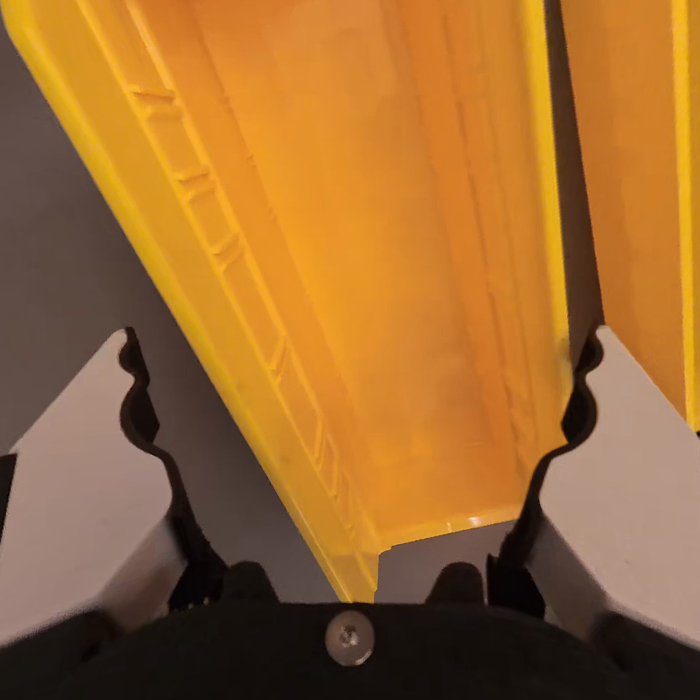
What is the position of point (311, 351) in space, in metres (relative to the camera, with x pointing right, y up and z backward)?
(-0.019, 0.000, -0.207)

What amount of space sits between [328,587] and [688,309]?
40.6cm

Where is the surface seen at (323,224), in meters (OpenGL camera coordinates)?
(-0.012, 0.062, -0.207)

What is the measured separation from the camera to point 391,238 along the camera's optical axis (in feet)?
0.689

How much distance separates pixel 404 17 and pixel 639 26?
84 mm

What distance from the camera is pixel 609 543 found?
6.3cm

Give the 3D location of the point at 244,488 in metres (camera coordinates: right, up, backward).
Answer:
(-0.090, -0.119, -0.366)

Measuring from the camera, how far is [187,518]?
0.074 meters

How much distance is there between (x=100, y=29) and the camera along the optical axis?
0.354 feet

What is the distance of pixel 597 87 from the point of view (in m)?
0.181

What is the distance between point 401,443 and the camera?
0.273m

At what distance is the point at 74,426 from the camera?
3.48 inches

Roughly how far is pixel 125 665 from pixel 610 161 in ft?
0.790

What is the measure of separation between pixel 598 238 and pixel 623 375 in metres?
0.168

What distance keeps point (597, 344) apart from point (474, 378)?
140 millimetres

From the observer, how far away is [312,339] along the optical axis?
214mm

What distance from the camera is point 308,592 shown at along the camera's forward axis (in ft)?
1.440

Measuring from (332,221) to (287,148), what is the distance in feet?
0.125
